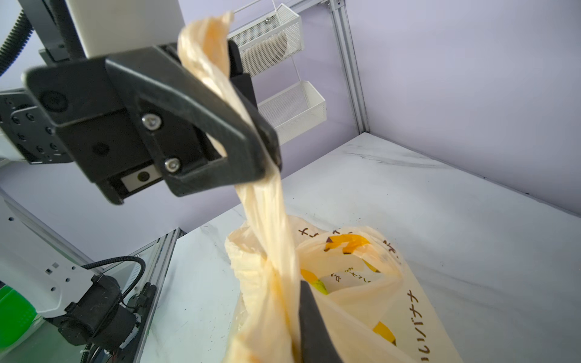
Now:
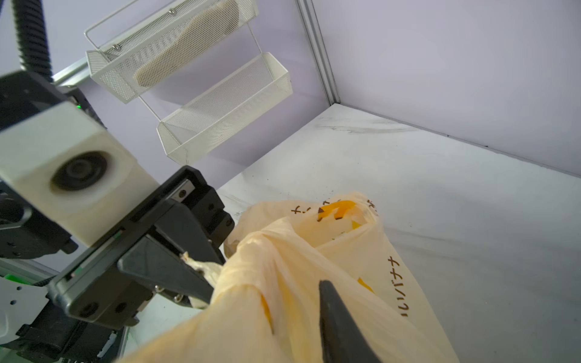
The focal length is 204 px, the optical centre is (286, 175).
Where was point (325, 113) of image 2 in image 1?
[354, 141]
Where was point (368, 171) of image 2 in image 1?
[397, 203]
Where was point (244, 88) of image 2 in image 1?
[281, 111]
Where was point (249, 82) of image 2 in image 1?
[286, 106]
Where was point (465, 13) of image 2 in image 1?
[509, 64]
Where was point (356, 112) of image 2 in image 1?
[387, 143]
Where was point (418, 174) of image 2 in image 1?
[451, 213]
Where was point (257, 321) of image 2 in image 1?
moved
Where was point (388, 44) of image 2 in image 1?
[426, 83]
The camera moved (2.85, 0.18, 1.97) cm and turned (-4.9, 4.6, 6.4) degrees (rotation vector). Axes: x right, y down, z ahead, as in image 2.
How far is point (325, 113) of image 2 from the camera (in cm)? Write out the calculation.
In image 1: (354, 141)
Lens distortion: small
Corrected for the turn = (354, 141) rotated by (4.9, -4.6, -6.4) degrees = (332, 117)
Parallax in x = 332 - 325 = 7 px, too small to triangulate
Depth ≈ 64.9 cm
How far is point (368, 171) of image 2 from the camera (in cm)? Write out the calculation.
In image 1: (397, 203)
Lens distortion: small
Corrected for the turn = (397, 203) rotated by (4.9, -4.6, -6.4) degrees = (377, 174)
Parallax in x = 377 - 368 = 9 px, too small to triangulate
Depth ≈ 40.8 cm
